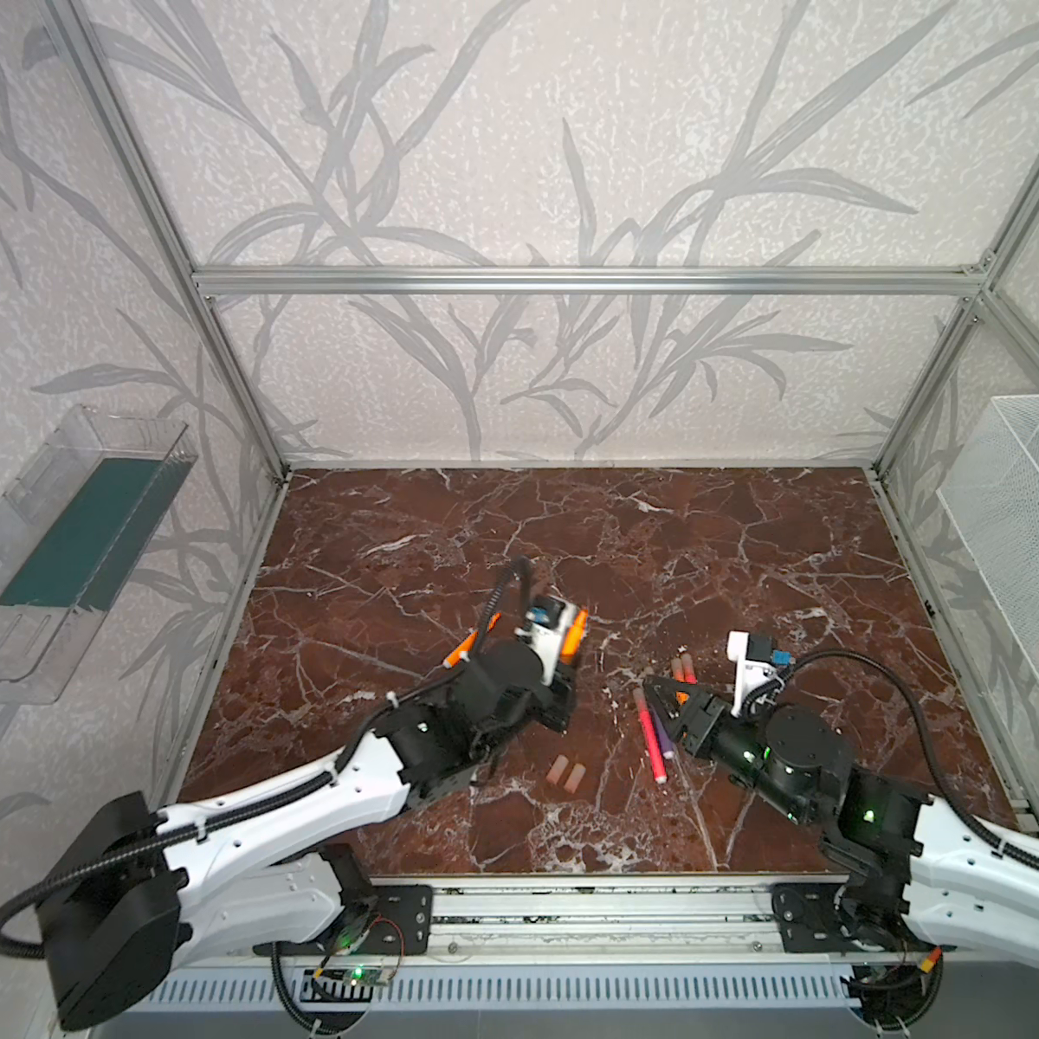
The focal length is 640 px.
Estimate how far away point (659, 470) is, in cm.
123.6
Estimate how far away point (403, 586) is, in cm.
106.0
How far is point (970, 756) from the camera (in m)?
0.884
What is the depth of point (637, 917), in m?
0.768
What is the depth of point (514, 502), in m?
1.190
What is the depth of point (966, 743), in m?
0.896
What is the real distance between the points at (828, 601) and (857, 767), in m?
0.475
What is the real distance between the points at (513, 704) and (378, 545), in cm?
60.7
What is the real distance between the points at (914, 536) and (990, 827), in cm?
76.2
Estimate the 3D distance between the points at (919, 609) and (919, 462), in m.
0.301
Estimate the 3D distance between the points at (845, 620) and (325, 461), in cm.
99.9
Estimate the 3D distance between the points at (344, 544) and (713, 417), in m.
0.719
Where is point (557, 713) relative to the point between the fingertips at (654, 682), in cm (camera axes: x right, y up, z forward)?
-11.4, -1.9, -5.6
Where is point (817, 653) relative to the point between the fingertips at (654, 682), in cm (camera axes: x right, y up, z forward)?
17.2, 4.4, -4.7
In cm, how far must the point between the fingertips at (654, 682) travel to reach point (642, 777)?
19.7
